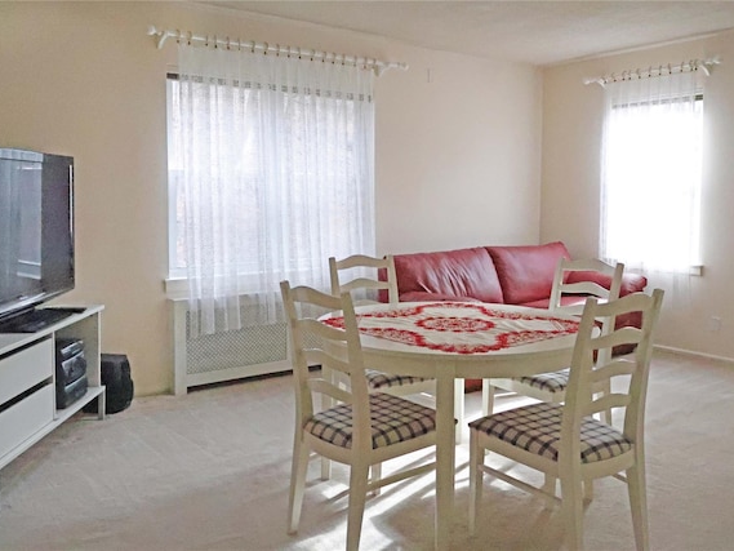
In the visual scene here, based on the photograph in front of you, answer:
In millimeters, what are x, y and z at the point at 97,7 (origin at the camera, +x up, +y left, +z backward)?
(1504, 1511, -4163)

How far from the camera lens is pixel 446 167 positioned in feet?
19.6

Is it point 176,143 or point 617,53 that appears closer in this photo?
point 176,143

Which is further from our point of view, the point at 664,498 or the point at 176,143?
the point at 176,143

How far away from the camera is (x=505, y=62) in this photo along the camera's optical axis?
6312 mm

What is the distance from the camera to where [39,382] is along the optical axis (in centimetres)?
326

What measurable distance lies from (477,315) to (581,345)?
1.02 metres

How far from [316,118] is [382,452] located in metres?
3.00

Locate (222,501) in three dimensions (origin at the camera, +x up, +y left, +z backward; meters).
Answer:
(-0.90, 0.58, -2.97)

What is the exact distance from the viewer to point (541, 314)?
3.29 metres

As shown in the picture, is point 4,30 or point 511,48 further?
point 511,48

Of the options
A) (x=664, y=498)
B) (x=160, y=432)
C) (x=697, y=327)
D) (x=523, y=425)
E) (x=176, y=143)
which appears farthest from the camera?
(x=697, y=327)

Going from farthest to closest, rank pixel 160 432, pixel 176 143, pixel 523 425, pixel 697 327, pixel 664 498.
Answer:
1. pixel 697 327
2. pixel 176 143
3. pixel 160 432
4. pixel 664 498
5. pixel 523 425

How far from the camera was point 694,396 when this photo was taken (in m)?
4.55

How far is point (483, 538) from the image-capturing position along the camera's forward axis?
105 inches

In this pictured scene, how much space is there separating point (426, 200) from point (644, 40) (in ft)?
6.58

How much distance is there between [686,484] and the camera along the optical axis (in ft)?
10.4

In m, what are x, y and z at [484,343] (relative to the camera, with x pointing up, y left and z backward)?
(-0.24, -0.42, -2.64)

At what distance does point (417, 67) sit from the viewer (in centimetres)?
569

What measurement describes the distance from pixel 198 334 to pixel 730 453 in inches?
119

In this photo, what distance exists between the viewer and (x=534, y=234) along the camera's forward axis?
6.79 metres

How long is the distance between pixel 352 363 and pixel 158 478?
52.1 inches

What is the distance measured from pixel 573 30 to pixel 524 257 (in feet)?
5.71
